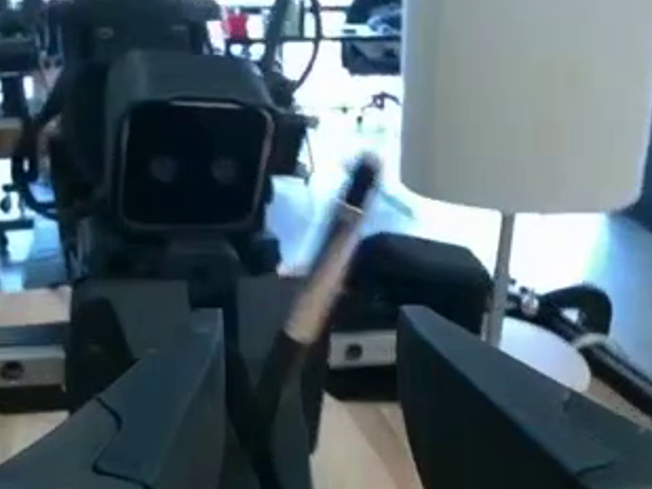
How far into the scene is the point at column 439, row 260, counting from the camera?
Roughly 22.4 cm.
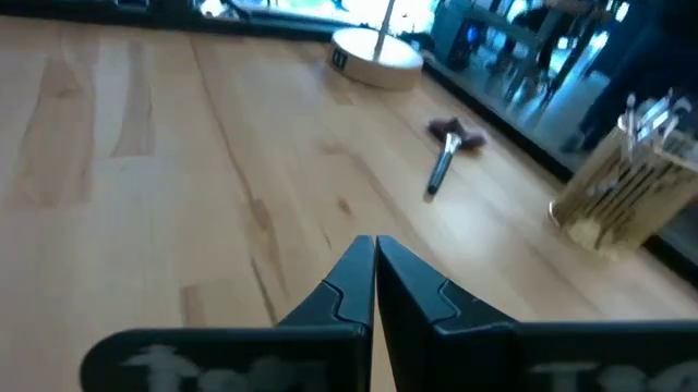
How far into the scene is the point at column 189, row 75, counting from the camera?
Roughly 39.0 cm.
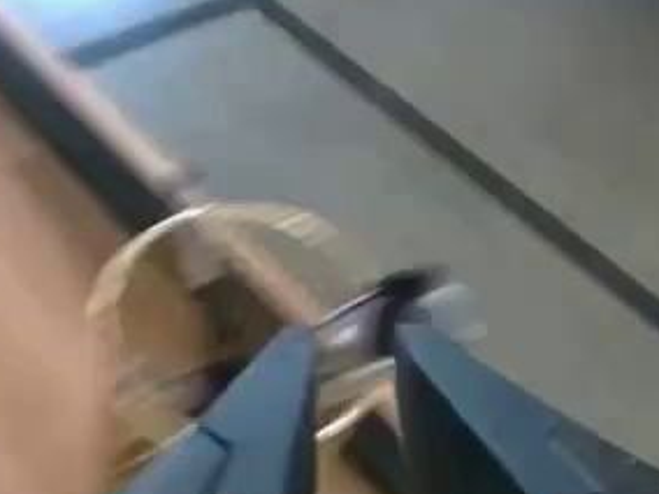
How far into the scene is the point at column 497, row 492, counting from the camera?
Roughly 7.2 cm.
